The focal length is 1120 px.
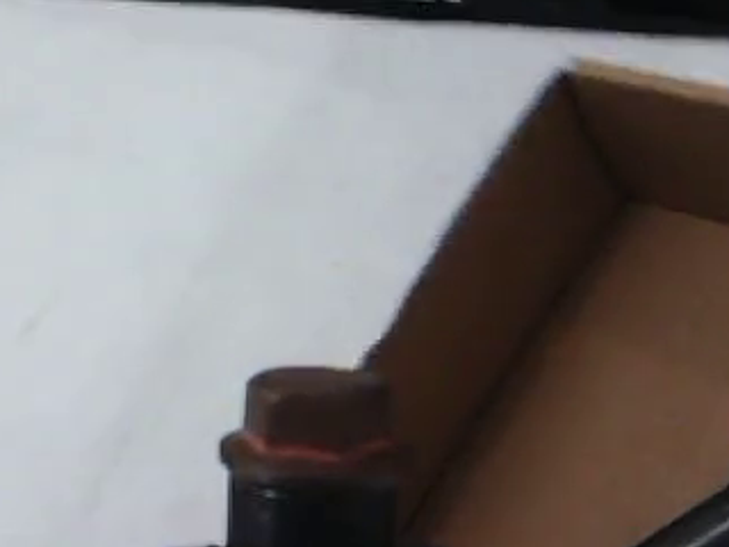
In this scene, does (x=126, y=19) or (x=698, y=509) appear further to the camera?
(x=126, y=19)

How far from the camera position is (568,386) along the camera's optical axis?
254mm

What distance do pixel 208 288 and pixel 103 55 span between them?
5.77 inches

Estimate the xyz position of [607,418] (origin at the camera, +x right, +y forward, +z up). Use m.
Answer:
(0.052, 0.245, -0.031)

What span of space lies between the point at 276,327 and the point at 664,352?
0.109 m

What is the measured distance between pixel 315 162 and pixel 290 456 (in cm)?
23.9

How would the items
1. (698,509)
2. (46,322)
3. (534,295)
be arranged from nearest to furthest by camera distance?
(698,509) < (534,295) < (46,322)

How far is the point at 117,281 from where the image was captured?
357mm

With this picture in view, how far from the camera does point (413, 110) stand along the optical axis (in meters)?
0.330

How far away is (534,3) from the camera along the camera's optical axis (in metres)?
0.339

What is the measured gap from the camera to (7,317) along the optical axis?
377 millimetres

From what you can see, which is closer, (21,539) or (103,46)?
(21,539)

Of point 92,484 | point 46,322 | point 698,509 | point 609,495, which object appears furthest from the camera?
point 46,322

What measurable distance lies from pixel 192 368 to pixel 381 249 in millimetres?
65

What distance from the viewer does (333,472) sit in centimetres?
10.5

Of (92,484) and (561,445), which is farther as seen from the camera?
(92,484)

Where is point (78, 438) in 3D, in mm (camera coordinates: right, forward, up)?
(-85, 327, -49)

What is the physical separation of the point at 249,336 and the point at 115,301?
62mm

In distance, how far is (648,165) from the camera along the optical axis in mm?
256

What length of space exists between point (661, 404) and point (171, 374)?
14.3 centimetres

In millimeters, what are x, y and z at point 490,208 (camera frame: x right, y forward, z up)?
(27, 239, 14)

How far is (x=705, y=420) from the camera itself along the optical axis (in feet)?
0.768

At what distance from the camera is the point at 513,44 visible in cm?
32.5
